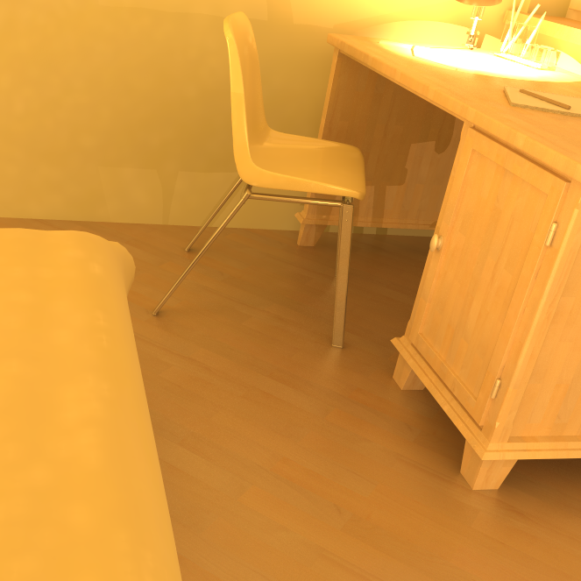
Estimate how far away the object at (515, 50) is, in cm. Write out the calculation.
Endpoints: (500, 52), (554, 70)
Real span: about 17.3 cm
Span in the image = sqrt((554 - 500)^2 + (70 - 52)^2) = 57 px
Focal length: about 780 px
Distance = focal length * real span / span in the image = 780 * 17.3 / 57 = 236.7 cm
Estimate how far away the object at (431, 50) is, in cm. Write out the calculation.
Endpoints: (380, 45), (473, 53)
Real span: about 28.7 cm
Span in the image = sqrt((473 - 380)^2 + (53 - 45)^2) = 93 px
Distance = focal length * real span / span in the image = 780 * 28.7 / 93 = 240.7 cm
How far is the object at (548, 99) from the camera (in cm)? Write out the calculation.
Endpoints: (519, 89), (570, 108)
Real span: about 12.6 cm
Span in the image = sqrt((570 - 519)^2 + (108 - 89)^2) = 54 px
Distance = focal length * real span / span in the image = 780 * 12.6 / 54 = 182.0 cm
